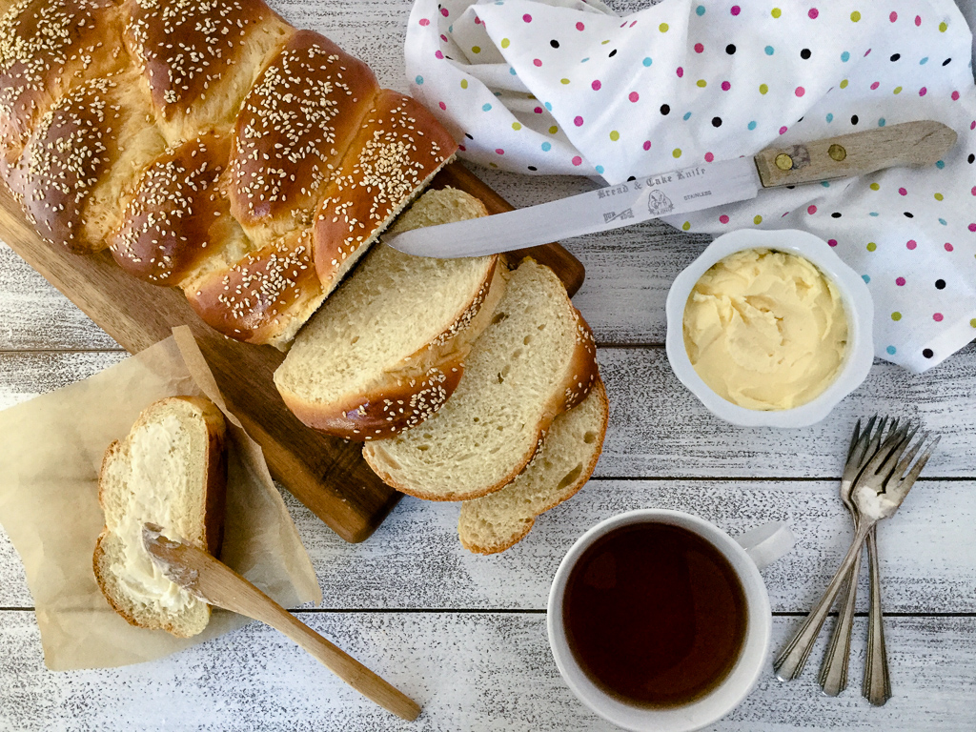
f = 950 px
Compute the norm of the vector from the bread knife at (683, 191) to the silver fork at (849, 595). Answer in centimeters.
~23.1cm
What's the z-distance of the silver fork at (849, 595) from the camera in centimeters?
~50.5cm
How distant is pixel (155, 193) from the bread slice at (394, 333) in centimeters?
~13.4cm
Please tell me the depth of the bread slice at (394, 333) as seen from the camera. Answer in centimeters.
~48.2cm
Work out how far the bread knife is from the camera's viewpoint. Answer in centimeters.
~48.4cm
